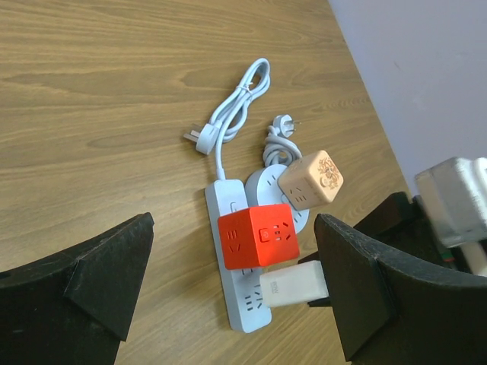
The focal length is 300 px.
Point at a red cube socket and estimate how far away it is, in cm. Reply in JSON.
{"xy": [257, 235], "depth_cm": 28.7}
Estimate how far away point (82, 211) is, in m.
0.279
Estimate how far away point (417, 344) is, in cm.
6.6
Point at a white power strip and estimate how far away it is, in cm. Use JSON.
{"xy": [249, 315], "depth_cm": 32.5}
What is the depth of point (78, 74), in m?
0.313
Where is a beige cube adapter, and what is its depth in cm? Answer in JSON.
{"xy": [312, 182], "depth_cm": 36.6}
